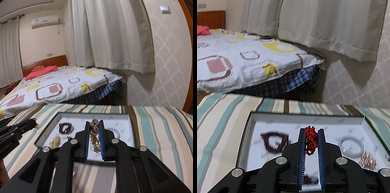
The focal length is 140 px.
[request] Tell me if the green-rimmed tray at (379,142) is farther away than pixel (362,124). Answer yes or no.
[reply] No
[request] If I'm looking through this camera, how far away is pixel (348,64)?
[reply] Approximately 91.1 centimeters.
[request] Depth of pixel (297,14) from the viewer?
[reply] About 97.2 centimeters.
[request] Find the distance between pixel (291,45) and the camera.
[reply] Its depth is about 109.5 centimeters.
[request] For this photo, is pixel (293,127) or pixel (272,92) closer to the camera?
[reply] Pixel (293,127), I think.
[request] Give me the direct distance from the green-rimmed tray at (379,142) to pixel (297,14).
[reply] Straight line: 102.4 centimeters.
